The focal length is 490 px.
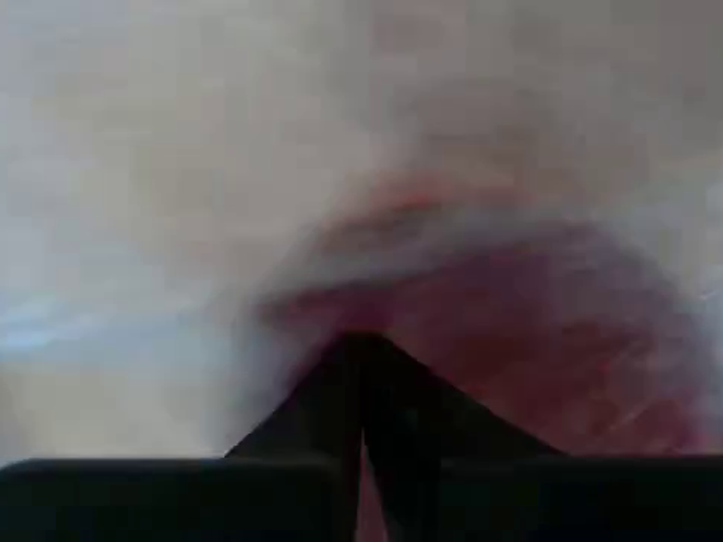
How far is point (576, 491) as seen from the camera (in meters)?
0.036

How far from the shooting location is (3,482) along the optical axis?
3.2cm

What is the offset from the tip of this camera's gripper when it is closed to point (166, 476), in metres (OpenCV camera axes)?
(-0.014, -0.005, -0.077)

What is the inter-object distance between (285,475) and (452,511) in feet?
0.089

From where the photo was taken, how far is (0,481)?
32 mm

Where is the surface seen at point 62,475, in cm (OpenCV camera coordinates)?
(-2.1, 1.4, 3.2)

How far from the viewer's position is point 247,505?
0.033 meters

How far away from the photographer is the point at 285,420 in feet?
0.211

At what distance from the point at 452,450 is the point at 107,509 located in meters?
0.040

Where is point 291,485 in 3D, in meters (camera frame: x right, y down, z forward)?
(-0.005, 0.015, 0.034)

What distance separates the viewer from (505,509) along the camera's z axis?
0.044 m

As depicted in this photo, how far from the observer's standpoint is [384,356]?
0.088 m

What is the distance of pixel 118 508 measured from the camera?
0.106 feet

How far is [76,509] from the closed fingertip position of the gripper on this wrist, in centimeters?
8.0

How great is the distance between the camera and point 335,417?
6.7 centimetres

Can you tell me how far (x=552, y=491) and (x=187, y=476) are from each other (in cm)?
2.7

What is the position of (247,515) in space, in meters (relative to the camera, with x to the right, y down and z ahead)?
(-0.008, 0.017, 0.034)
